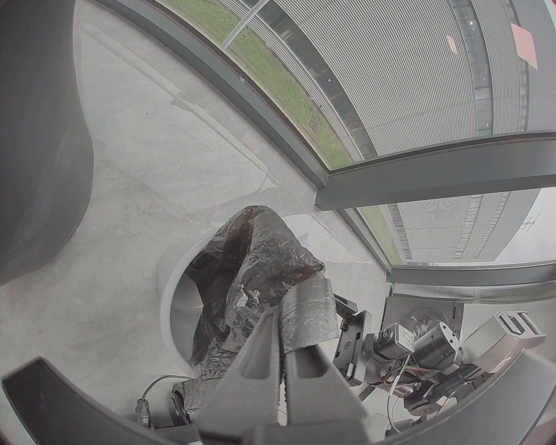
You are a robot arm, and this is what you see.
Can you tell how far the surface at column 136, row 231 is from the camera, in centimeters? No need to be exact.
roughly 30cm
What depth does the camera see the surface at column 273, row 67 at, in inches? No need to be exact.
roughly 16in
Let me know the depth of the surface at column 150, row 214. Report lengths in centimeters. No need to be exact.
roughly 32cm
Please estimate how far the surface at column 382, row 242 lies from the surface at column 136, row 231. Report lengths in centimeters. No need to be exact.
roughly 139cm
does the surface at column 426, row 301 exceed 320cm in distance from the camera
no
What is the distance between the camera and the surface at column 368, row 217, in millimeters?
roughly 956mm
